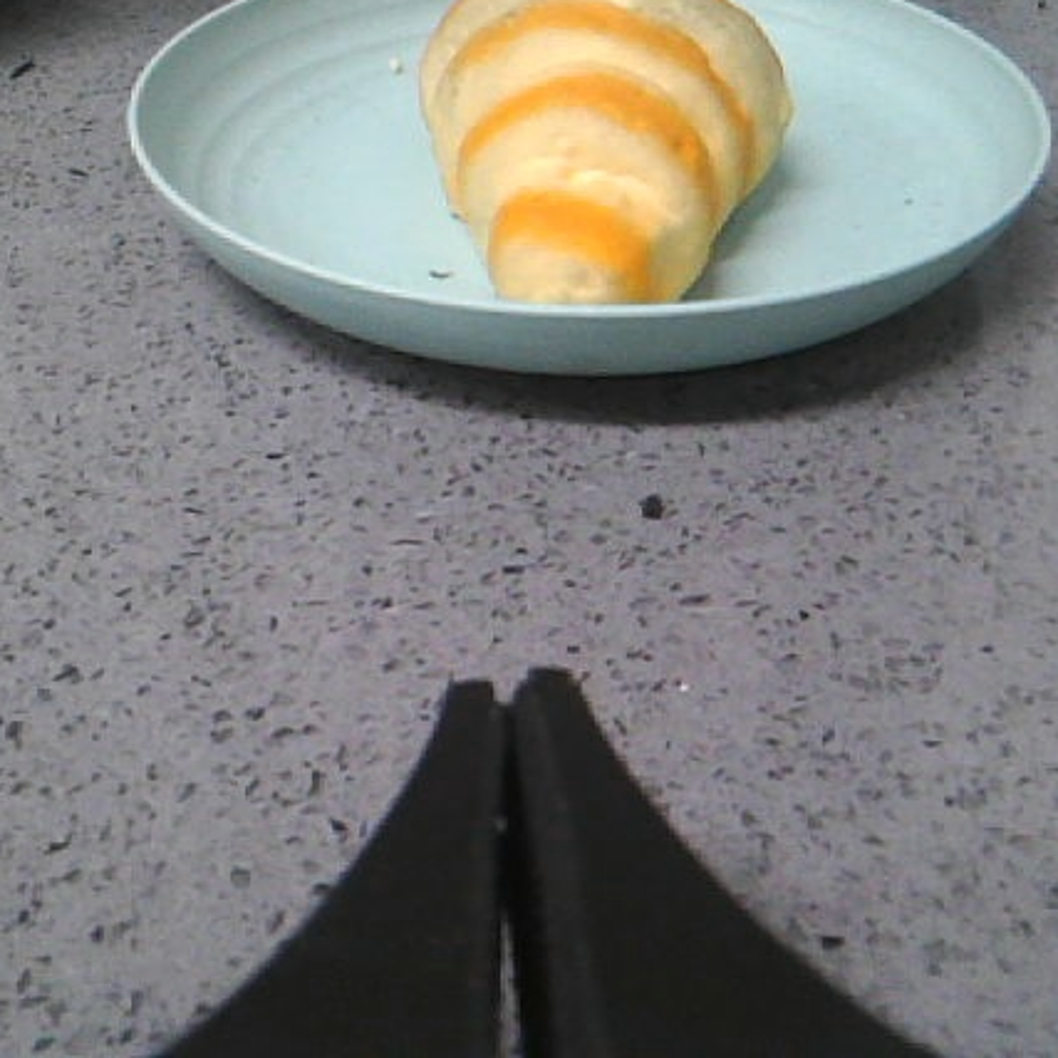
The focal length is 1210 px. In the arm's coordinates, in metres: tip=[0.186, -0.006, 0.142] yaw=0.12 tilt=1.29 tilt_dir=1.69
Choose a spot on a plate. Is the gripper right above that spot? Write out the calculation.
Plate: pixel (288, 144)
Where the gripper would land: (534, 974)
Error right in the image: about -0.053 m
Error up in the image: about 0.211 m
Image right, in the arm's axes = (cos(yaw), sin(yaw)) = (cos(0.12), sin(0.12)) = (0.993, 0.120)
Image up, in the arm's axes = (-sin(yaw), cos(yaw)) = (-0.120, 0.993)
Move = error right * image right + error up * image up = -0.053 * (0.993, 0.120) + 0.211 * (-0.120, 0.993) = (-0.078, 0.203) m
New position = tip + move = (0.186, -0.006) + (-0.078, 0.203) = (0.108, 0.197) m
Length of the move = sqrt((-0.078)^2 + 0.203^2) = 0.217 m
Lined up (within 0.02 m)? 0.217 >= 0.02, so no
